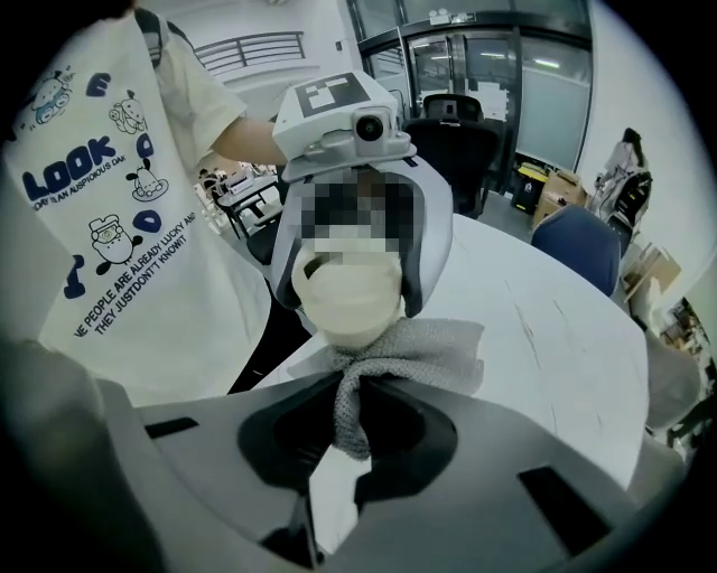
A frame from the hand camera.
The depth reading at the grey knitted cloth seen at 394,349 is 10.0 cm.
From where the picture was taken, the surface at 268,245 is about 108.6 cm away.
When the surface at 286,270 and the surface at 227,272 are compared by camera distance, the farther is the surface at 227,272.
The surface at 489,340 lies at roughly 21.9 cm from the camera.
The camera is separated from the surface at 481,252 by 33.4 cm.
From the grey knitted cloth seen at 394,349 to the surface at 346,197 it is 11.0 cm.
